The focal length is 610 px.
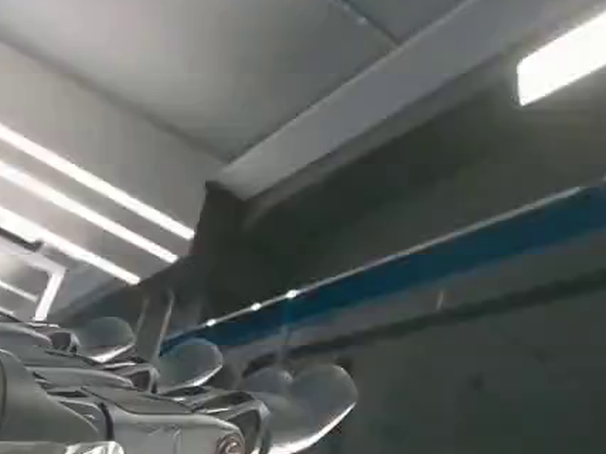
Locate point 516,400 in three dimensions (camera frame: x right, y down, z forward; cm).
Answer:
(82.6, 69.1, 262.2)

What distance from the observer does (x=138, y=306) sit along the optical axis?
477.1cm

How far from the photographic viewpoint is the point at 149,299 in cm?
466.3

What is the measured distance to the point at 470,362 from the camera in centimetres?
284.0

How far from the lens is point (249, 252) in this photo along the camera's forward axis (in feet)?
14.844

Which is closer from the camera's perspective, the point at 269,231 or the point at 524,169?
the point at 524,169

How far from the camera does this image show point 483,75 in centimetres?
344.2

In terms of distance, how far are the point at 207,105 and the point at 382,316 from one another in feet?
6.456

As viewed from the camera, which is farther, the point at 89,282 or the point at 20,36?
the point at 89,282

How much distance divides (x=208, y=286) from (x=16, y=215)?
4.629 feet

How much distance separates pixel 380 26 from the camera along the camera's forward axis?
136.70 inches

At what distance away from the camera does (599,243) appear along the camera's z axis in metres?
2.252

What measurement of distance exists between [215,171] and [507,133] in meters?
2.090

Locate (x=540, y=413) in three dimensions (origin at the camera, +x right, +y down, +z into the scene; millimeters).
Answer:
(887, 715, 2541)

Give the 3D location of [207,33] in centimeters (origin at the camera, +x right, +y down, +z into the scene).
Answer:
(-57.2, -115.3, 357.4)

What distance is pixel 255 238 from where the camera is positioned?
448.6 cm

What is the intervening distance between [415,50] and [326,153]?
992mm

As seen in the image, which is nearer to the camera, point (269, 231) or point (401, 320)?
point (401, 320)

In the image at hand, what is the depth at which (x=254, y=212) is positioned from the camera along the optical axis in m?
4.506

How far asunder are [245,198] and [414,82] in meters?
1.621

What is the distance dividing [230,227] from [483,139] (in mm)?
1938
